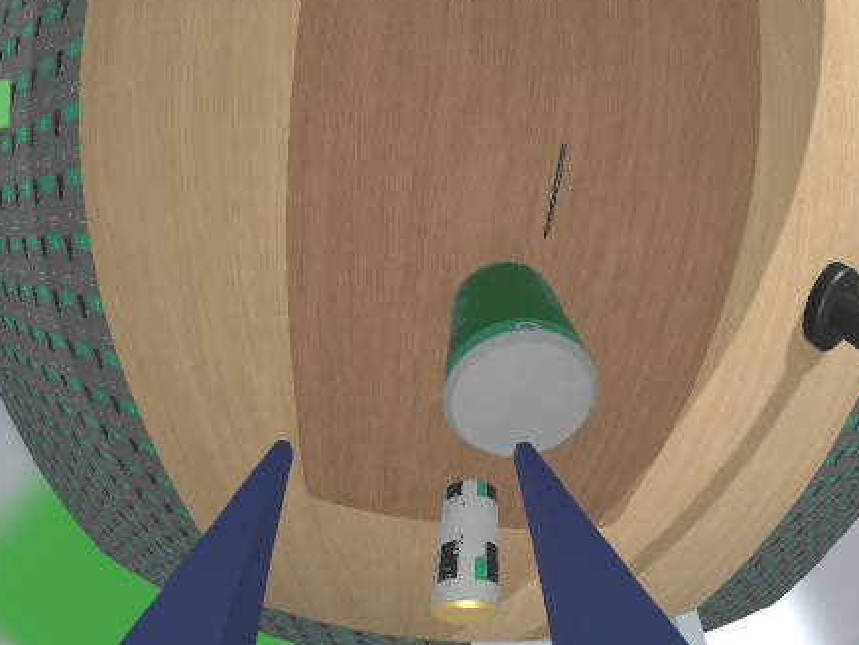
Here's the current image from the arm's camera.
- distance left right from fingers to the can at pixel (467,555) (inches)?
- right 1.8 inches
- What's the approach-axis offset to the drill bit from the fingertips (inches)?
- around 6.2 inches
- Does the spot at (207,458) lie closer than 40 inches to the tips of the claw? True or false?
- true
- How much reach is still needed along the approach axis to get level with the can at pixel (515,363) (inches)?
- around 2.0 inches
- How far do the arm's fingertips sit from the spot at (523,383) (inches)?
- around 2.9 inches
